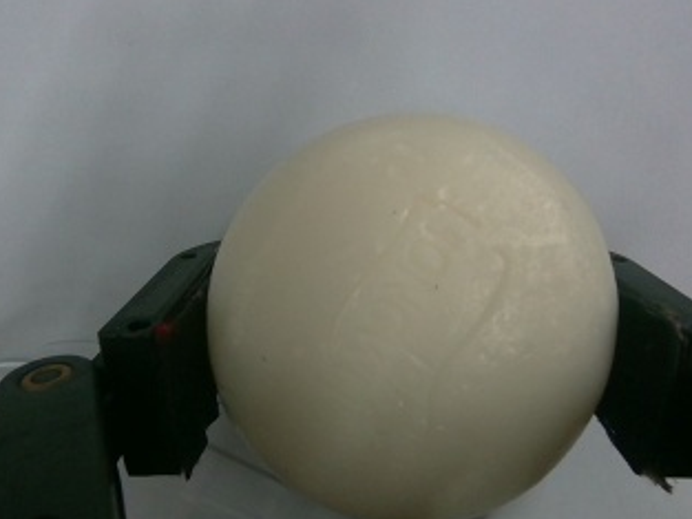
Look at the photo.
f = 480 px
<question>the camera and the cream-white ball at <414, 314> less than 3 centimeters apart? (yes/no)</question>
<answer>No</answer>
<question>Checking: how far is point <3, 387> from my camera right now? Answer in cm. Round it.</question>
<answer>It's roughly 6 centimeters from the lens.</answer>
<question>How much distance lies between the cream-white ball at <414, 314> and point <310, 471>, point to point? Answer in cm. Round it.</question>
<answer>roughly 3 centimeters</answer>
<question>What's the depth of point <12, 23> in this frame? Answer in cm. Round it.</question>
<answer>Point <12, 23> sits about 11 centimeters away.</answer>
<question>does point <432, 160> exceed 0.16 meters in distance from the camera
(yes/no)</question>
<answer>No</answer>
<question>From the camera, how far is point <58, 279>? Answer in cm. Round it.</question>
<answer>Estimated at 11 centimeters.</answer>
